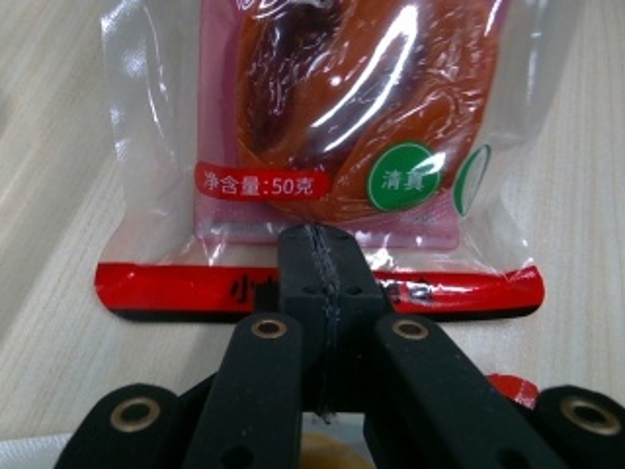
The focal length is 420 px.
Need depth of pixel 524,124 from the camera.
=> About 14.7 cm.
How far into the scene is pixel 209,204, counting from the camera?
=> About 8.9 cm.
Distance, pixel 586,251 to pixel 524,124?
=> About 4.5 cm.
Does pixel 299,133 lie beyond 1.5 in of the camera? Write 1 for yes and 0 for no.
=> 1
